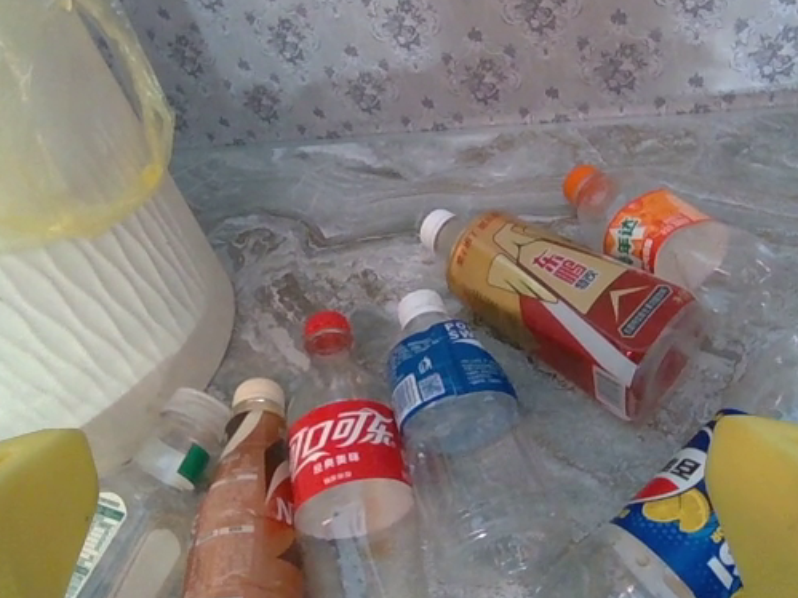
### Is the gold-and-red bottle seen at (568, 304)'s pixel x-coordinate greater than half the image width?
Yes

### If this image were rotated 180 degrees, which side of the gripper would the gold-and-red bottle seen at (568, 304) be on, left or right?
Left

